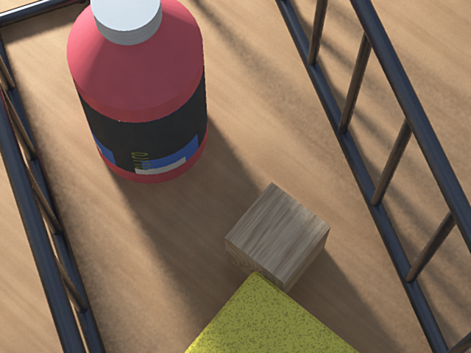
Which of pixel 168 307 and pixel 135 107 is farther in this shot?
pixel 168 307

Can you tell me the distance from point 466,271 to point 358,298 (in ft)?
0.20

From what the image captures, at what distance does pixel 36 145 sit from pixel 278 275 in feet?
0.52

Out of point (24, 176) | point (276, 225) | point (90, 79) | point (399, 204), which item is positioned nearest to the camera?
point (24, 176)

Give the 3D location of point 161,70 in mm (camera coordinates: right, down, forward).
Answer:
(-34, -48, 439)

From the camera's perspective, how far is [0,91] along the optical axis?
0.42m

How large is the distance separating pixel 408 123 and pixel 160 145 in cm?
13.7

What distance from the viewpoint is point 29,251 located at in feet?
1.73

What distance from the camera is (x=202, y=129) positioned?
520mm

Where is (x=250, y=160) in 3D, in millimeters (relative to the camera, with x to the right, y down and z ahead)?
(8, -9, 546)

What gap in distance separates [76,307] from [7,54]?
0.17 meters

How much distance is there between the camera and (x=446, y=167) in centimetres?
40.3

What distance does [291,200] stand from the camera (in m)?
0.50

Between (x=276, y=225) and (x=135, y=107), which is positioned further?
(x=276, y=225)

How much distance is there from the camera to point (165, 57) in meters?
0.44

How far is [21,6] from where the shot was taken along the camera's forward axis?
0.57 metres

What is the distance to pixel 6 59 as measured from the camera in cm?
55.8
